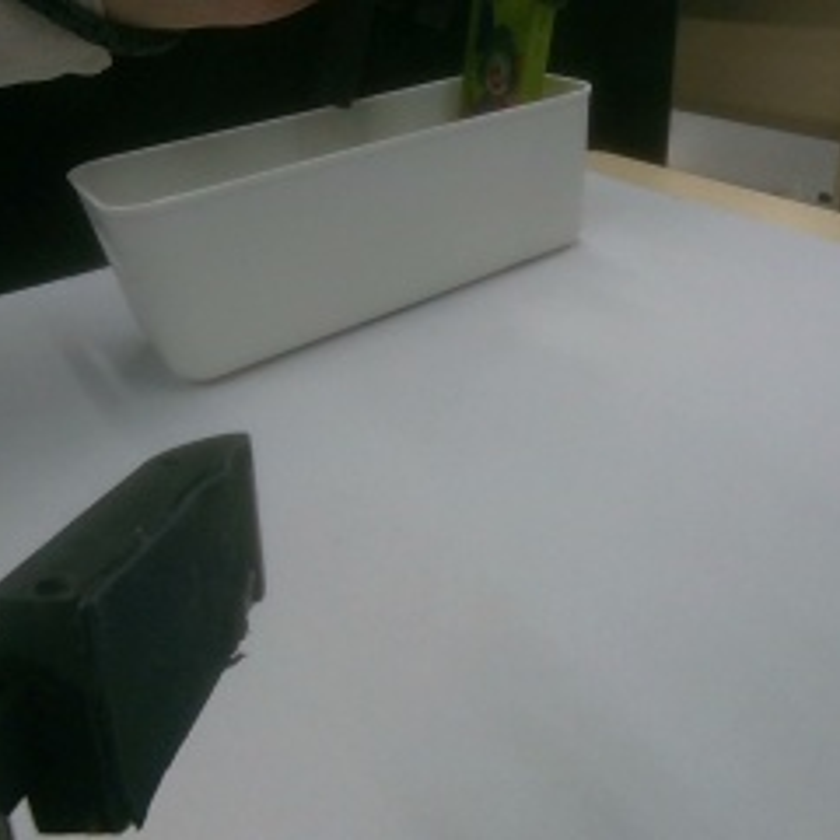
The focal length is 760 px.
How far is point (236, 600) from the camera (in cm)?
8.7
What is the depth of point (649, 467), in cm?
30.4
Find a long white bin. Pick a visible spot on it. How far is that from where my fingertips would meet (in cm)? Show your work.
Where the fingertips would meet: pixel (559, 464), depth ≈ 11.2 cm
Long white bin: pixel (285, 225), depth ≈ 35.7 cm
Ahead = object depth - fingertip depth = 35.7 - 11.2 = 24.5 cm
Right of the fingertips ≈ -10.9 cm
Down from the fingertips ≈ -9.8 cm
Straight-line distance = sqrt(ahead^2 + right^2 + down^2) = sqrt(24.5^2 + (-10.9)^2 + (-9.8)^2) = 28.5 cm
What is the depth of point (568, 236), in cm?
46.8
